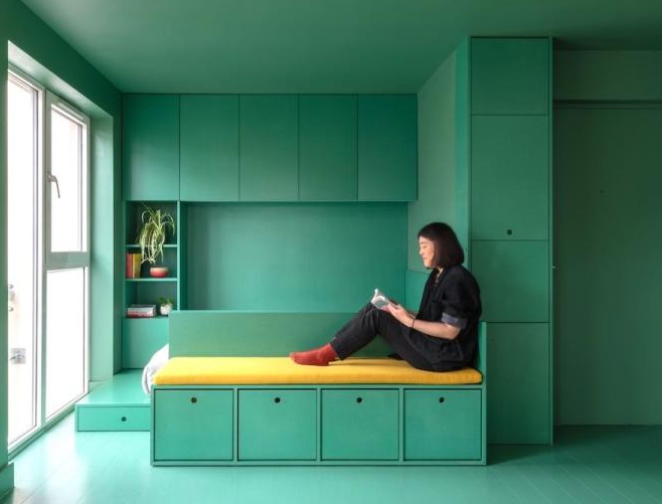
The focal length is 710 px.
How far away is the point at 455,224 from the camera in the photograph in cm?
470

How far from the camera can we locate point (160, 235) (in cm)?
610

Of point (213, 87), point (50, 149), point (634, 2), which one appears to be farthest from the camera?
point (213, 87)

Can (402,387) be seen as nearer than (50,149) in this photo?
Yes

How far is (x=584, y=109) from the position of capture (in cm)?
494

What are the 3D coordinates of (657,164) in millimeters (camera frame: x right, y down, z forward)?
(2277, -613, 4996)

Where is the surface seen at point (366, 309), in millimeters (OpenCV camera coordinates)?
(211, 340, 4228)

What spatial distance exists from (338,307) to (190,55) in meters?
2.66

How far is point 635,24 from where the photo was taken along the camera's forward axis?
4.23 meters

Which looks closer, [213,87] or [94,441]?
[94,441]

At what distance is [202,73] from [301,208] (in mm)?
1627

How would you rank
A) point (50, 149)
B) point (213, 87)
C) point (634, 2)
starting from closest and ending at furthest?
point (634, 2)
point (50, 149)
point (213, 87)

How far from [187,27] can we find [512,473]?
3151 mm

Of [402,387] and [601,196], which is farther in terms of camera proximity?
[601,196]

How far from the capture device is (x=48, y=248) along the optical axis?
4688mm

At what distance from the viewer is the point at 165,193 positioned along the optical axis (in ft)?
19.6

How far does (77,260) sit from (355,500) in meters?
2.96

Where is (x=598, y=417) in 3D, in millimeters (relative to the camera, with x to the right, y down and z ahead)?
(1856, 1154, 5008)

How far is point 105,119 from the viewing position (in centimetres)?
570

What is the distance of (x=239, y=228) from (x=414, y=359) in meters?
2.74

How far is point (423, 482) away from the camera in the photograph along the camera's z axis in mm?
3772

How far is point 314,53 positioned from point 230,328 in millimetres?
1926

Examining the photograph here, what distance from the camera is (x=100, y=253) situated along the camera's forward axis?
5.67 m
